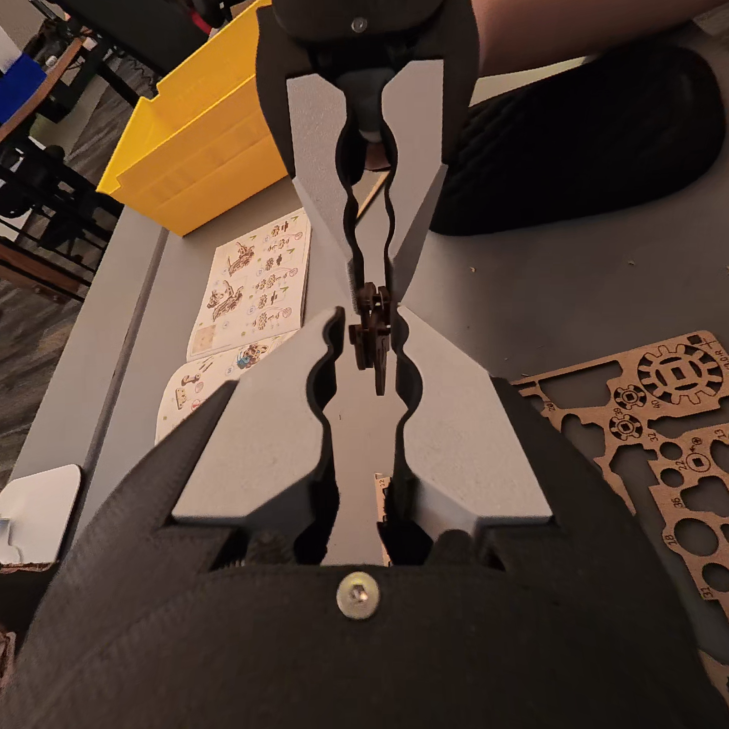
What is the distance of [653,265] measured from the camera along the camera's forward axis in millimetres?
193

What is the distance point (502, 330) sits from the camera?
22.1 cm

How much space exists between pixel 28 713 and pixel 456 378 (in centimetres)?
8.9

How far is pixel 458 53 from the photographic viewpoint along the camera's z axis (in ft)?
0.447

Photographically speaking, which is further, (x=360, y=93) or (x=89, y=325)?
(x=89, y=325)

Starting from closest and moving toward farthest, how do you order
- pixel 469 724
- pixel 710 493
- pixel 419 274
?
1. pixel 469 724
2. pixel 710 493
3. pixel 419 274

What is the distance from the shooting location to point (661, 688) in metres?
0.047

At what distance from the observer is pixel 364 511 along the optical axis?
8.75 inches

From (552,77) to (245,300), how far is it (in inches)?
12.40

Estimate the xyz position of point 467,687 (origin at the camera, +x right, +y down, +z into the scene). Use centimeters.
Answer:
(1.2, 3.7, 4.5)

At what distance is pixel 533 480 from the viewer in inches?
2.78

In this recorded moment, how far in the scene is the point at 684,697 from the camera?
0.152 ft

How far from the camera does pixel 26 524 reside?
38.8 cm

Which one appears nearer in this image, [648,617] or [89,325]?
[648,617]

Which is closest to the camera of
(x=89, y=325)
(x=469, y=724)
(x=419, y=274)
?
(x=469, y=724)

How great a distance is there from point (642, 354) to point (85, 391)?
0.549 metres

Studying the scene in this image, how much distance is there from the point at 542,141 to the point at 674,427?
19.4cm

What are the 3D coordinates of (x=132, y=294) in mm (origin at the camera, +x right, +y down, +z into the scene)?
(-314, -99, 499)

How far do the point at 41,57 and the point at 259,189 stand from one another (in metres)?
2.751

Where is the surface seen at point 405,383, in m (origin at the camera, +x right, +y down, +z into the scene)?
(0.012, 0.005, 0.106)

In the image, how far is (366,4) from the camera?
0.443ft

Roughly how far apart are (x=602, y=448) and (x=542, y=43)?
0.264 metres
